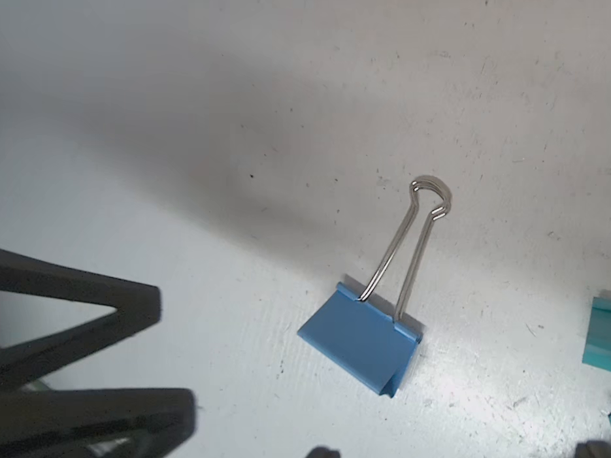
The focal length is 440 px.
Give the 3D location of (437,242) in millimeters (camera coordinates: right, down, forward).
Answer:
(62, 6, 195)

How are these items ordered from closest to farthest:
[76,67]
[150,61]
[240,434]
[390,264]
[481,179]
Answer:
1. [481,179]
2. [390,264]
3. [240,434]
4. [150,61]
5. [76,67]

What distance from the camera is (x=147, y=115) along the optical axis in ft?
0.972

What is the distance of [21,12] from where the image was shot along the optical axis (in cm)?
36.4

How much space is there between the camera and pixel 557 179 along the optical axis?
166 mm

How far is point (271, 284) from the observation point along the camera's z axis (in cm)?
24.6

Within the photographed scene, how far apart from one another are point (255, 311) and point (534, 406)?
147mm

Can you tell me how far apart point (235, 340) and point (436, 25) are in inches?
7.33

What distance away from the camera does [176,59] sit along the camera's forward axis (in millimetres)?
284

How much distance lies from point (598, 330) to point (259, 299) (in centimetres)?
16.7

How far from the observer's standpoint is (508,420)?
17.9 centimetres

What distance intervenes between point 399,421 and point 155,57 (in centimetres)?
24.1

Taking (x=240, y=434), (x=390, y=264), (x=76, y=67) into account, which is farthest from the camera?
(x=76, y=67)

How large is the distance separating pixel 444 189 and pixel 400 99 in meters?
0.047

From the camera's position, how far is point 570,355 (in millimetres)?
165

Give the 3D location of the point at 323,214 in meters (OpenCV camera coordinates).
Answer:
(0.012, -0.007, 0.228)

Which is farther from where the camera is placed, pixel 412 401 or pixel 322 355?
pixel 322 355

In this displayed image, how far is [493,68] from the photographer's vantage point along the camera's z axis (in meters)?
0.180

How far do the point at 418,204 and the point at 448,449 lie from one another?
10.4cm

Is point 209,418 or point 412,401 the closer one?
point 412,401

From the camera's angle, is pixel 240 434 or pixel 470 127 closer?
pixel 470 127

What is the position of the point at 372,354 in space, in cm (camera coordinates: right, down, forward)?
(3.2, 5.3, 20.1)

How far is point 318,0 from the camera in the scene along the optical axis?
0.229 metres
